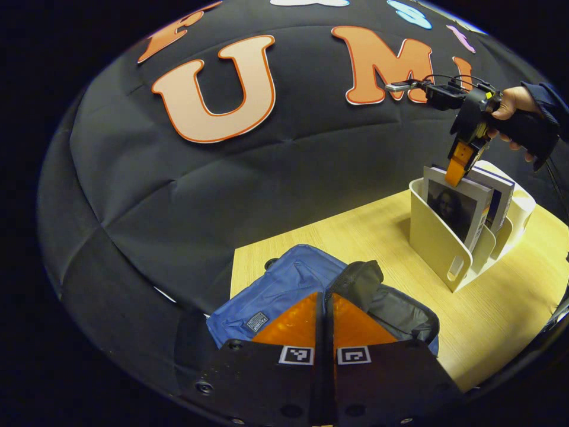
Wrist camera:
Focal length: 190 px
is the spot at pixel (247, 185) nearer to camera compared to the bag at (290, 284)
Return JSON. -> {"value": false}
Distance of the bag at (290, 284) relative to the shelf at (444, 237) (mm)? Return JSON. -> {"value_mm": 325}
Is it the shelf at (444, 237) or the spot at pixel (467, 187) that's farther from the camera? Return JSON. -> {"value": "shelf at (444, 237)"}
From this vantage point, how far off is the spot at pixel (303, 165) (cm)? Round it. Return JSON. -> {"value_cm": 52}
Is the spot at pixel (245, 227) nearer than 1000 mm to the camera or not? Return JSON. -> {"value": true}
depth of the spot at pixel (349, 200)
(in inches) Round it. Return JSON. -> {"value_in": 25}
